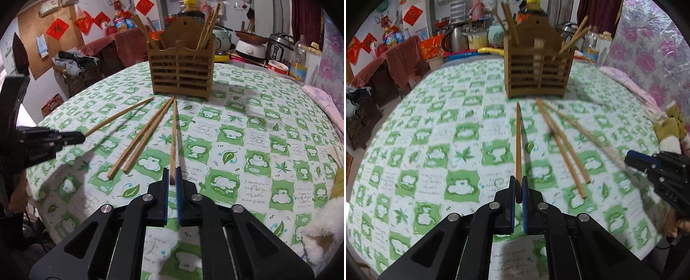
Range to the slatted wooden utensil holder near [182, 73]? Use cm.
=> 26.3
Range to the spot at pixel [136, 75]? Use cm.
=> 45.6
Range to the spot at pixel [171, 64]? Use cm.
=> 25.7
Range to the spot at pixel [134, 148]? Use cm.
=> 19.5
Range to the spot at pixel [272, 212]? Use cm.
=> 10.3
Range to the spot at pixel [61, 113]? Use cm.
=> 31.2
